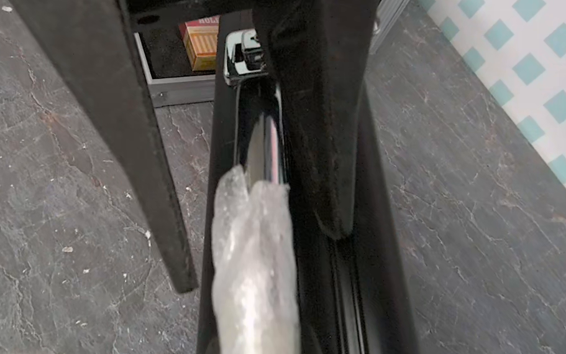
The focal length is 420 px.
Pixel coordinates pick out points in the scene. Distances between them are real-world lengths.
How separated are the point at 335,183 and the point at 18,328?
0.241 metres

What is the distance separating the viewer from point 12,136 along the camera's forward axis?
299 mm

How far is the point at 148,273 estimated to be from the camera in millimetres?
295

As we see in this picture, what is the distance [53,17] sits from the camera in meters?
0.070

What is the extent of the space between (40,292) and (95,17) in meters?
0.246

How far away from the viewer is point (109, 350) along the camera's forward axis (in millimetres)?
265

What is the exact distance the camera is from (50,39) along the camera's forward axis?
7.2 centimetres

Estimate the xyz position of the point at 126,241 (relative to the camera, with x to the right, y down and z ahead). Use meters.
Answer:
(-0.115, 0.042, 0.299)

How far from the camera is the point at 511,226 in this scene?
1.540 feet

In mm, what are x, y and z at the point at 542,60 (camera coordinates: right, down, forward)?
(340, -147, 568)

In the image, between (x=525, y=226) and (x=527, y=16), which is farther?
(x=527, y=16)

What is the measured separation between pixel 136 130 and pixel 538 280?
470 mm

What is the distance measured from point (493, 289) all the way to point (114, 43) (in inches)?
16.80

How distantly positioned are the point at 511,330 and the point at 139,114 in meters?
0.415

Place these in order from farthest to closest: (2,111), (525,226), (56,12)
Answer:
(525,226)
(2,111)
(56,12)

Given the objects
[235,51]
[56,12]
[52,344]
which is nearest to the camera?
[56,12]

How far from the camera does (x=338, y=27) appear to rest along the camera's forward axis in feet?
0.295

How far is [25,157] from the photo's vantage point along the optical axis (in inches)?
11.66

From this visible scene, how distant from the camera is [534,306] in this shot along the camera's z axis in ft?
1.403

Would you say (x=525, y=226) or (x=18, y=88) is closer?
(x=18, y=88)

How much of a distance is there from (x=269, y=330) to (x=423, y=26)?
61.0 cm

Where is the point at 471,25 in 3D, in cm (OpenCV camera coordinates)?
(27.8, -21.3, 62.6)

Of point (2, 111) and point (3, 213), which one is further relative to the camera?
point (2, 111)
